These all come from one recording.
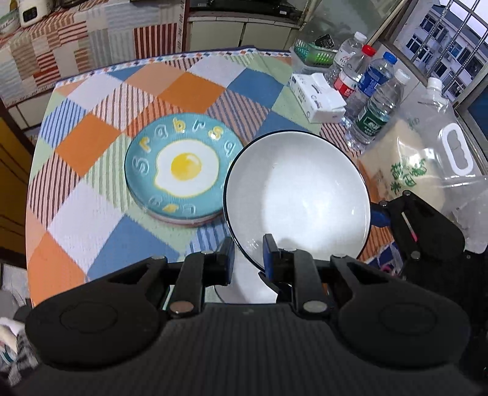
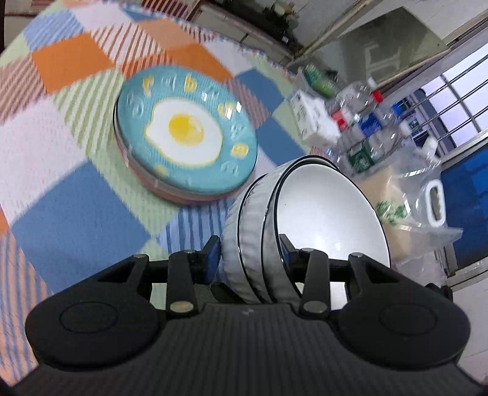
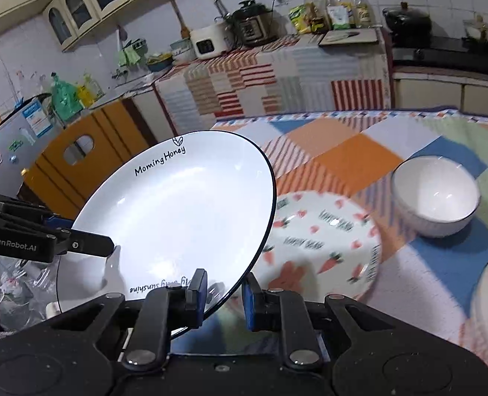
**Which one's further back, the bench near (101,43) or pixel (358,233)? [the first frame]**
bench near (101,43)

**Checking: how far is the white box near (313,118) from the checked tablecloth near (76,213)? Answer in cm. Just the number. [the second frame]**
49.7

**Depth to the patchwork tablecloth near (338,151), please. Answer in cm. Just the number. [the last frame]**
48.7

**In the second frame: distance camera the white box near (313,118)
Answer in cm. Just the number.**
50.2

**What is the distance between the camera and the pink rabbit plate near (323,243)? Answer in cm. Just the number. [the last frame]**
33.9

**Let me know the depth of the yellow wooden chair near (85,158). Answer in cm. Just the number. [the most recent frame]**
62.7

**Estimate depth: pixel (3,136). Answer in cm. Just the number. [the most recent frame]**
88.8

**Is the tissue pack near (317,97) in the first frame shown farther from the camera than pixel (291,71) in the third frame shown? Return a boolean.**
False

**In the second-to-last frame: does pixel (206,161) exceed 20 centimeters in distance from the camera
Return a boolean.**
True

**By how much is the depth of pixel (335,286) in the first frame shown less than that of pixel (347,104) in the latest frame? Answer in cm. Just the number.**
116.0

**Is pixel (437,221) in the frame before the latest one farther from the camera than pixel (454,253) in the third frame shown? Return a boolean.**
True

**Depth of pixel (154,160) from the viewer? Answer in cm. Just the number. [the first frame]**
36.0

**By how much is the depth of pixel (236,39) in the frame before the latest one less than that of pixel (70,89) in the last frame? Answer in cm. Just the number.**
78.9

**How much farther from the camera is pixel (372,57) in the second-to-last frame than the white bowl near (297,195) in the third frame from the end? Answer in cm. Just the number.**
143.0

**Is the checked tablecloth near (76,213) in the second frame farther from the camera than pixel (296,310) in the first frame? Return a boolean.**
True

